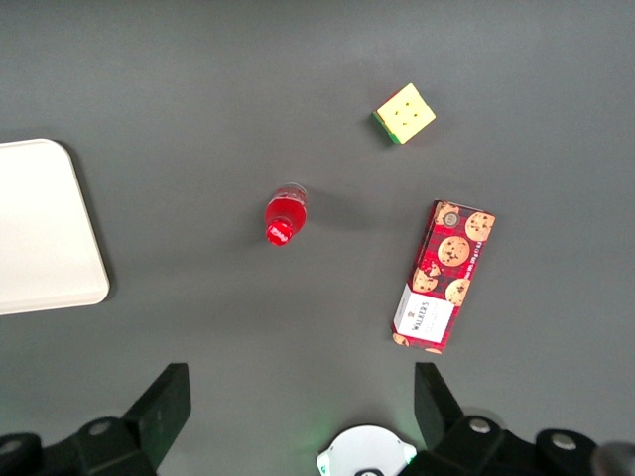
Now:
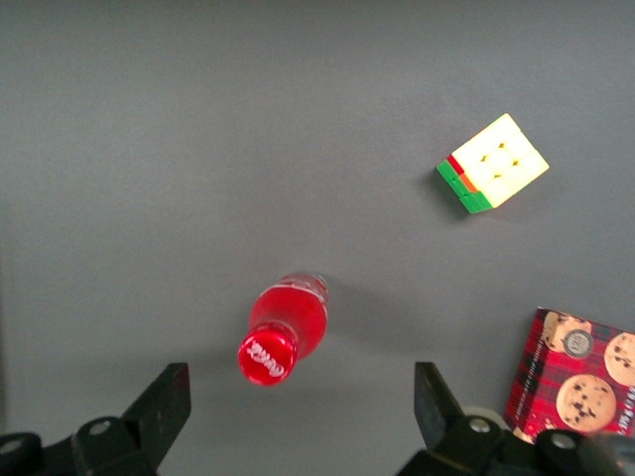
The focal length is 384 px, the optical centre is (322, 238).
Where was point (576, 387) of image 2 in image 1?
[449, 243]
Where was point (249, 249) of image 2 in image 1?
[254, 171]
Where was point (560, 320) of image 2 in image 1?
[442, 207]
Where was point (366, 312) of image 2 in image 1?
[330, 207]
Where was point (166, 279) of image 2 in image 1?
[202, 193]
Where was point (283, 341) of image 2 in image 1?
[286, 226]
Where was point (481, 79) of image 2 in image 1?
[403, 48]
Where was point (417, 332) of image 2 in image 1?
[362, 217]
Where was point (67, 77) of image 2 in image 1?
[112, 55]
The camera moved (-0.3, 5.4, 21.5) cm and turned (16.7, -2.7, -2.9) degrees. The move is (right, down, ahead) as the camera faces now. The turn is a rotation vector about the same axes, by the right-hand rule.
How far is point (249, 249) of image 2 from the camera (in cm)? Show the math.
Match in image 1: (254, 171)
Lens distortion: small
Without the rotation = (254, 171) rotated by (-16.7, 2.7, 2.9) degrees = (274, 281)
Parallax in y = 281 - 249 = 32 px
Pixels from centre = 281 - 238 = 43 px
Depth = (focal length × move down - pixels from centre × move ahead) / parallax = (384 × 5.4 - 43 × 21.5) / 32 = (2073.6 - 924.5) / 32 = 1149.1 / 32 = 35.9 cm
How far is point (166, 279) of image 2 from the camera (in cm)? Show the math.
Match in image 1: (202, 193)
Lens distortion: small
Without the rotation = (202, 193) rotated by (-16.7, 2.7, 2.9) degrees = (221, 300)
Parallax in x = 221 - 166 = 55 px
Pixels from centre = 221 - 322 = -101 px
Depth = (focal length × move right - pixels from centre × move ahead) / parallax = (384 × (-0.3) - (-101) × 21.5) / 55 = (-115.2 - (-2171.5)) / 55 = 2056.3 / 55 = 37.4 cm
